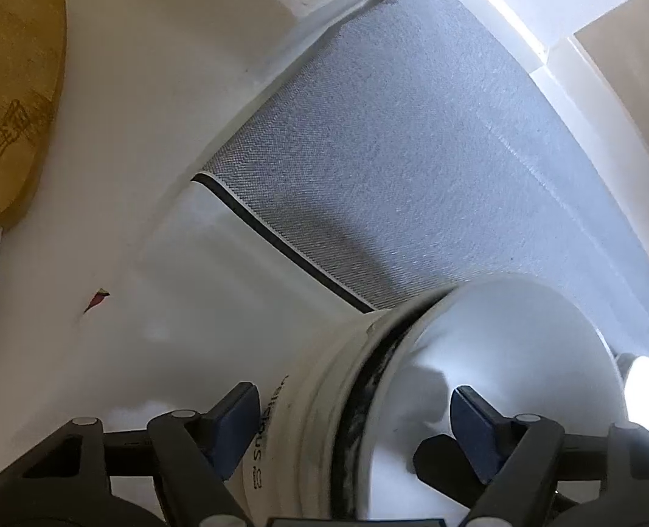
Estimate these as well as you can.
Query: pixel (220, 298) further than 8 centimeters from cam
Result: yes
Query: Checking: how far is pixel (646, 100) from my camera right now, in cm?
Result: Around 42.8 centimeters.
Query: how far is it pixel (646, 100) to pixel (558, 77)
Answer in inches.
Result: About 4.8 inches apart.
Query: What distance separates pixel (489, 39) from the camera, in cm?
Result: It's about 35.6 centimeters away.
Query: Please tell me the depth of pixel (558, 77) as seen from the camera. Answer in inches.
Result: 18.4 inches, roughly.
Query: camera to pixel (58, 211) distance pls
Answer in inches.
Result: I'd say 6.5 inches.
